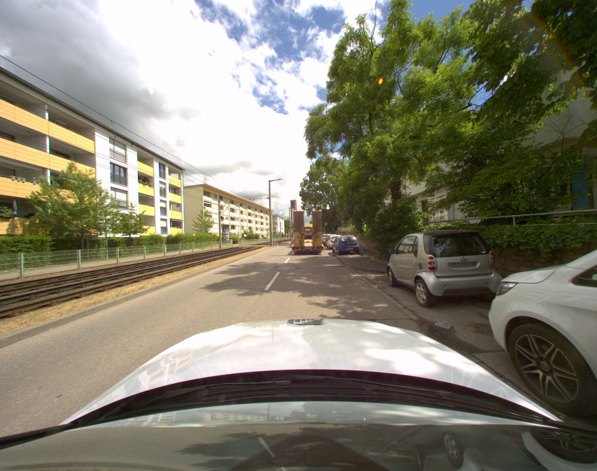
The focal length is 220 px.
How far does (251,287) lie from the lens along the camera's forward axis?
678 cm

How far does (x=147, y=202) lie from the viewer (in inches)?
1230

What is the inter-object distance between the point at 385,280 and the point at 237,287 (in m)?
4.61

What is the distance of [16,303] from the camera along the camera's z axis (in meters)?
6.28

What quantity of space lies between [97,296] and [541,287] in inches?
356

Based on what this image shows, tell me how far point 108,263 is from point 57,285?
7889 mm

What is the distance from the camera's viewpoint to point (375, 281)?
7.20 meters

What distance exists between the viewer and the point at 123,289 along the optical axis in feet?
22.6

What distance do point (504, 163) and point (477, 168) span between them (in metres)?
1.21

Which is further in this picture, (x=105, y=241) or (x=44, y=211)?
(x=105, y=241)

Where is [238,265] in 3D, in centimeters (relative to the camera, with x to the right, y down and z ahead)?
(-350, 164, 1207)

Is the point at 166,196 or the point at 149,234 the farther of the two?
the point at 166,196

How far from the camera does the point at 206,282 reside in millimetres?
7455

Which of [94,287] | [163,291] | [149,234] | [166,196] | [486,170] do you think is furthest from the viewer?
[166,196]

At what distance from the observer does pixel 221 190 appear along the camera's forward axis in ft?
202

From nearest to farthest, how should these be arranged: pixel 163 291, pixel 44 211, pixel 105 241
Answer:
pixel 163 291 < pixel 44 211 < pixel 105 241

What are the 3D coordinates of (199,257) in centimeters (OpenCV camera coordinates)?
(-920, 205, 1990)

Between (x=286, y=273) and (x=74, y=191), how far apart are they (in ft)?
66.8

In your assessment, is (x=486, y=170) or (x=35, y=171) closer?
(x=486, y=170)

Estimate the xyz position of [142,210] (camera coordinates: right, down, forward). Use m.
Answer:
(-20.82, -3.07, 29.10)

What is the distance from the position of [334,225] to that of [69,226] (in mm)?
33960

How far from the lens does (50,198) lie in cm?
1620

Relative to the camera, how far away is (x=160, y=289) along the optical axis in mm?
6568
